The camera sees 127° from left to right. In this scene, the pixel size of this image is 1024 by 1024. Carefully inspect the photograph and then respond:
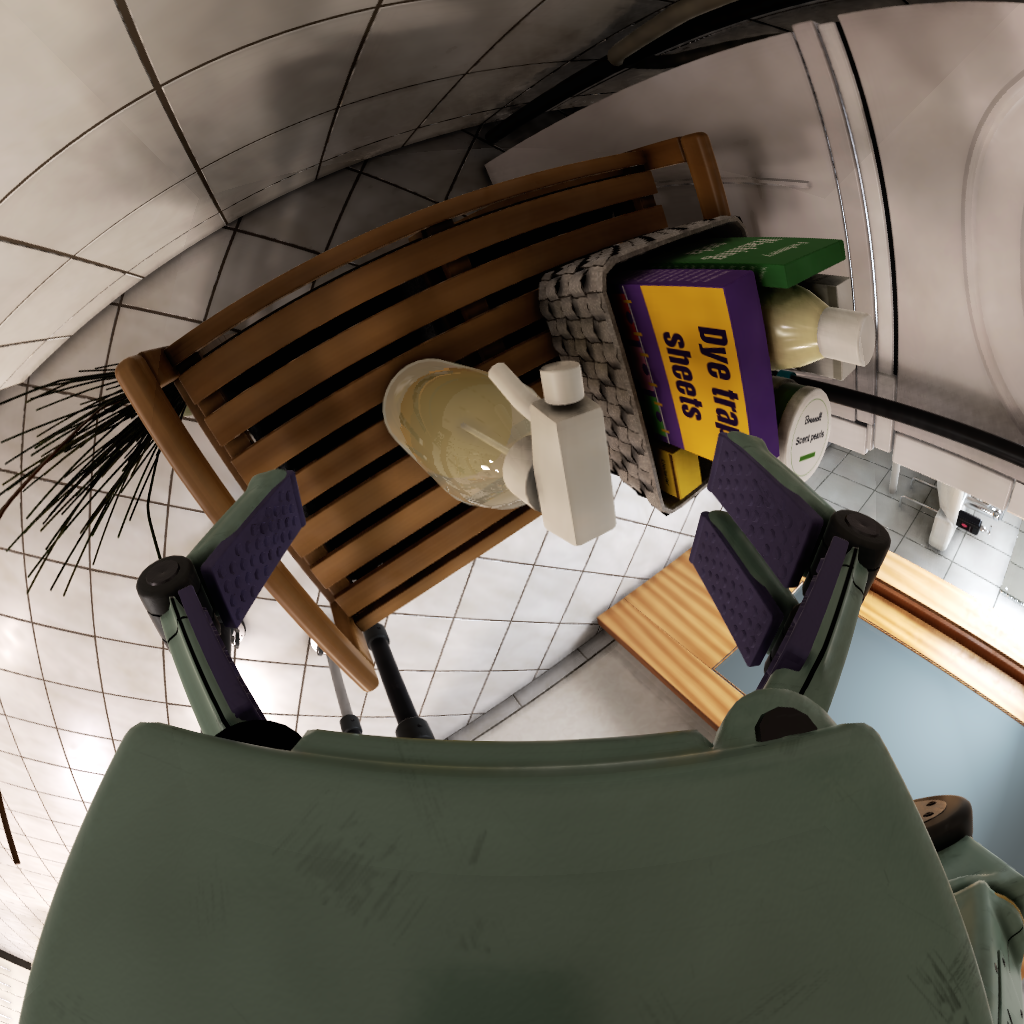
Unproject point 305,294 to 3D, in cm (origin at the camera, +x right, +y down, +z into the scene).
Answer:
(-17.0, -17.9, 32.6)

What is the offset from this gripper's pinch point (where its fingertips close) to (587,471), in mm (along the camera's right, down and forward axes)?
(33, -12, 55)

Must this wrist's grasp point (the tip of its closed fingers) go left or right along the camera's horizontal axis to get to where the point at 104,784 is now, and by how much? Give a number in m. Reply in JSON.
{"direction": "left", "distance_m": 0.037}

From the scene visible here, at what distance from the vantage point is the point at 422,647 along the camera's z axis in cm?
131.3

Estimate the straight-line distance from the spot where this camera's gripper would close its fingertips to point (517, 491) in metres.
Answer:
0.090

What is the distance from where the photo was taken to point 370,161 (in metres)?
0.758

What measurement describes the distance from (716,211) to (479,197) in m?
0.229

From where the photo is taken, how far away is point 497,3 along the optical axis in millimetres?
275

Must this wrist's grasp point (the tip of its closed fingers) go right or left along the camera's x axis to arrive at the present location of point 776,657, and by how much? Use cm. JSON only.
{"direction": "right", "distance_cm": 4.1}

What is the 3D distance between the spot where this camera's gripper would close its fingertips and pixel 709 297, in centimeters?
19.9

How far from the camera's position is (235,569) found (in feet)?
0.302

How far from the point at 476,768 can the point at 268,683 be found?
135.2 centimetres

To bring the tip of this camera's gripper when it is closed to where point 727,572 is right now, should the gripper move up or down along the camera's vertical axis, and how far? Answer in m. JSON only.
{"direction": "down", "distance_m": 0.021}

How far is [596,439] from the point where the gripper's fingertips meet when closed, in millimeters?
68

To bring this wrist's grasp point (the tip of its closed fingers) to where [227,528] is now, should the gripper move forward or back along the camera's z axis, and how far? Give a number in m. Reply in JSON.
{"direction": "back", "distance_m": 0.035}

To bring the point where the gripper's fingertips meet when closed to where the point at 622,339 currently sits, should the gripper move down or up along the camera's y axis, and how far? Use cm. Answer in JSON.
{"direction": "up", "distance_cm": 13.0}

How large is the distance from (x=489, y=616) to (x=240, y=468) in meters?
1.128

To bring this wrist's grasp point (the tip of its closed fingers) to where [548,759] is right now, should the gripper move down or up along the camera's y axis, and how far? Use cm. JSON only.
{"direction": "down", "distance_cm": 2.9}

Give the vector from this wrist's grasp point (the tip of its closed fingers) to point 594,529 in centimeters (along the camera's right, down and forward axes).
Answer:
(3.8, 1.2, 6.8)

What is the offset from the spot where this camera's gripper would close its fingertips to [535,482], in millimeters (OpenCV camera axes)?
(13, -9, 81)
